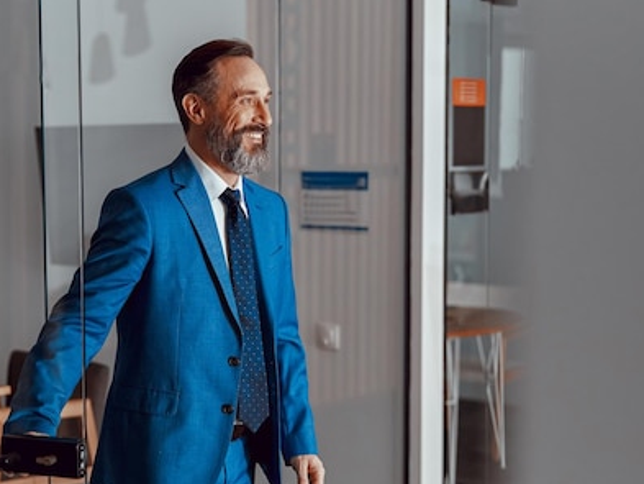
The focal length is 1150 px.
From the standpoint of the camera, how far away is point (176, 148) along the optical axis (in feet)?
7.93

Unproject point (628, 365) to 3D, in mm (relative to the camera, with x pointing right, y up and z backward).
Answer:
(155, -62, -591)

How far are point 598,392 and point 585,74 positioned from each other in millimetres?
160

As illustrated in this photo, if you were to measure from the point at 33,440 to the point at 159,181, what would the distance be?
58cm

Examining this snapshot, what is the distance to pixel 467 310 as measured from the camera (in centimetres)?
374

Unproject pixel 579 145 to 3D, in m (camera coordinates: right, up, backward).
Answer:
(0.13, 0.05, -0.59)

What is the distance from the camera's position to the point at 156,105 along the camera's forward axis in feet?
7.96

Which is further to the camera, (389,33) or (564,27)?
(389,33)

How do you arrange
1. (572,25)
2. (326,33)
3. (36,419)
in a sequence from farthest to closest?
(326,33) > (36,419) > (572,25)

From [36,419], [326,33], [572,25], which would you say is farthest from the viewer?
[326,33]

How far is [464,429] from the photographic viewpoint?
3832mm

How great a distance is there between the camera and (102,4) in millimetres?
2402

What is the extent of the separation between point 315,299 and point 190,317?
128 centimetres

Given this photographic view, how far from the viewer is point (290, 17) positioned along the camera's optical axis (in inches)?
127

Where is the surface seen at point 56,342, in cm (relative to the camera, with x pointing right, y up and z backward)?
(-53, -20, -228)

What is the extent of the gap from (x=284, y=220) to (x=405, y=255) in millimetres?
1279

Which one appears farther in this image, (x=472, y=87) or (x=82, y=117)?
(x=472, y=87)

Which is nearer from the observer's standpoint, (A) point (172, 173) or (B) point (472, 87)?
(A) point (172, 173)

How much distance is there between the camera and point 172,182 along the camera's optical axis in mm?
2356

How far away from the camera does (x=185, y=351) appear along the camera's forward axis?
230 centimetres

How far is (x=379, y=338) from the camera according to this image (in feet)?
12.4

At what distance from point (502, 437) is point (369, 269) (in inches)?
28.6

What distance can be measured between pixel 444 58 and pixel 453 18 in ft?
0.43
